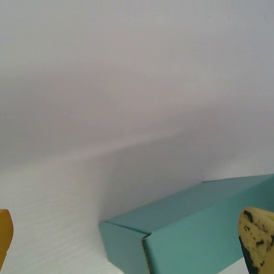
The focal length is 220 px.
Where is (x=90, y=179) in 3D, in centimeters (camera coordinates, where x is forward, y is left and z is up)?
(23.6, 5.0, -4.5)

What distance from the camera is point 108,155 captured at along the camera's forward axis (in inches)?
9.89

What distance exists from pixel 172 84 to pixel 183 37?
0.091 meters

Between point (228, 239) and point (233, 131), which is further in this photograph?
point (233, 131)

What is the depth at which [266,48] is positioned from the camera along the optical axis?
439 millimetres

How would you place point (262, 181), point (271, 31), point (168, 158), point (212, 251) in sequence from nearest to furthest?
point (212, 251) → point (262, 181) → point (168, 158) → point (271, 31)

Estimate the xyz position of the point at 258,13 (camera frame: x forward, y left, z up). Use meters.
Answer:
(0.460, -0.242, 0.245)

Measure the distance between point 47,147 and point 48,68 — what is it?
0.092 meters

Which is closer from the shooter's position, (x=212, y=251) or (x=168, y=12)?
(x=212, y=251)

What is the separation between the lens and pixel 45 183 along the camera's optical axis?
21.6 centimetres

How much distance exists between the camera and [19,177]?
207mm

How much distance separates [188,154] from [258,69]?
0.235m

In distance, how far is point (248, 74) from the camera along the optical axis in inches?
15.57

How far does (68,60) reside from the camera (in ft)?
0.849

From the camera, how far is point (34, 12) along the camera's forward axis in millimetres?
255

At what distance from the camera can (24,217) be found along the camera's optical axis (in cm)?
20.1

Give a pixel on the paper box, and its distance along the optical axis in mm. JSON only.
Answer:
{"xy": [209, 211], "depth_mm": 167}

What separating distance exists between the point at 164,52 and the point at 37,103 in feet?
0.638
